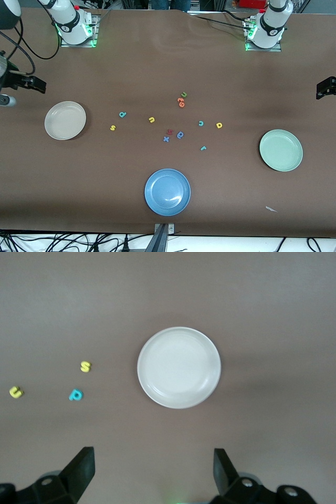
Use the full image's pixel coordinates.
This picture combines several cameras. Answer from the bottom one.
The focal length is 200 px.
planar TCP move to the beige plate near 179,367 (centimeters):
4.0 to the right, 4.9 up
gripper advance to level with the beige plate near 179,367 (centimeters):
34.5
